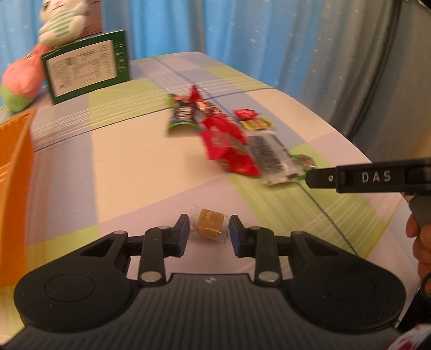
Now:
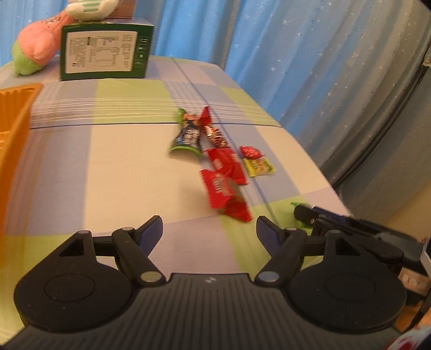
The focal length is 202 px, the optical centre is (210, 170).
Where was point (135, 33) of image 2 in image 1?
[110, 41]
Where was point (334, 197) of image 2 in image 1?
[342, 139]
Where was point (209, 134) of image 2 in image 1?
[201, 107]
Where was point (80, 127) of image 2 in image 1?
[80, 135]
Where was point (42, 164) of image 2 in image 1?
[51, 176]
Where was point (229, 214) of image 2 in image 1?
[236, 172]
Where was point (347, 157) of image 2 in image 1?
[351, 108]
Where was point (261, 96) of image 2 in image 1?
[251, 70]
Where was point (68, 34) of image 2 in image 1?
[47, 61]
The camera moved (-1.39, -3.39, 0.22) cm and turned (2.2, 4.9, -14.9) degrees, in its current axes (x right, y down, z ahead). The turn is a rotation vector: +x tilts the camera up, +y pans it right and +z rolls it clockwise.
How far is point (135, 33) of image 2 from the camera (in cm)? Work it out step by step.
In image 1: (110, 41)
Lens distortion: too large to triangulate
Estimated depth ≈ 32.2 cm
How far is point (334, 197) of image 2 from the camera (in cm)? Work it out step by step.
In image 1: (342, 139)
Lens distortion: too large to triangulate
Estimated depth ≈ 31.6 cm
